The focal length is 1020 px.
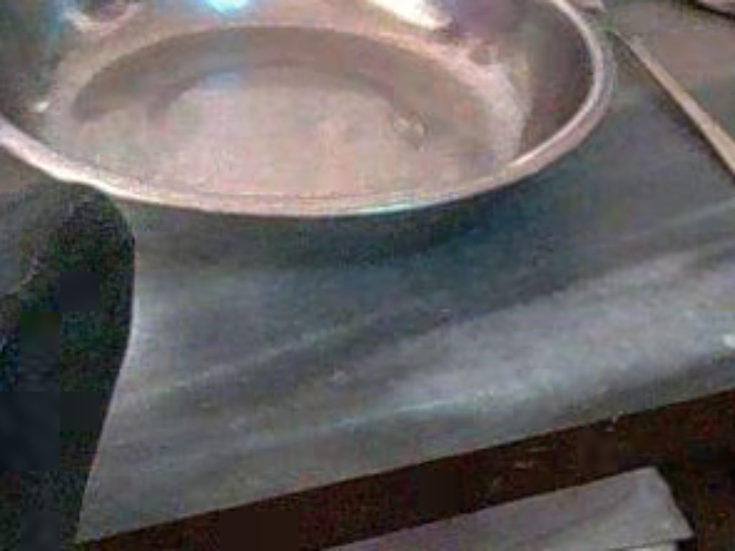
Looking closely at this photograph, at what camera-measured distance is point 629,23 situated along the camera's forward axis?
1.080ft

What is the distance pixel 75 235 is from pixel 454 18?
0.723 feet

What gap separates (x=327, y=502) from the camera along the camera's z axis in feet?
0.651

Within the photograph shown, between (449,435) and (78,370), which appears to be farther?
(449,435)

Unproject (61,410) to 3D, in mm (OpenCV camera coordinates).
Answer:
(-25, 11, 84)

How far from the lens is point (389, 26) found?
0.295 meters

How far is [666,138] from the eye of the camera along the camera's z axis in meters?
0.274

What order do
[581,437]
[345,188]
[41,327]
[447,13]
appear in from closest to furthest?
[41,327], [581,437], [345,188], [447,13]

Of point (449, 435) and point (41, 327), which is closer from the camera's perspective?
point (41, 327)

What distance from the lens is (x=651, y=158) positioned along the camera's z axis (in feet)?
0.877

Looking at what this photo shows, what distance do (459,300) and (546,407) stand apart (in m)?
0.030

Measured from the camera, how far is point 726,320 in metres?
0.221

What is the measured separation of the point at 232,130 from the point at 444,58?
0.224ft

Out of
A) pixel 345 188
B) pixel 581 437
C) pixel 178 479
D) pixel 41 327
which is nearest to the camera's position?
pixel 41 327

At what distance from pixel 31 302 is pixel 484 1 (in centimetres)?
23.2

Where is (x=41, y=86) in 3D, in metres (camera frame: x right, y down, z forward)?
(-0.081, -0.047, 0.250)

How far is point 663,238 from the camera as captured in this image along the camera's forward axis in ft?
0.792

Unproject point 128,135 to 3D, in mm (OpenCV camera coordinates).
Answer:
(-60, -35, 251)

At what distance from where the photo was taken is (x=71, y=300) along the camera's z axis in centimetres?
8.6

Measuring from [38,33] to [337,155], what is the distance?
3.28 inches

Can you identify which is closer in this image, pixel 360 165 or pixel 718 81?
pixel 360 165

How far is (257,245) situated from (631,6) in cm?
19.4

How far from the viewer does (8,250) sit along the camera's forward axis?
0.272 ft
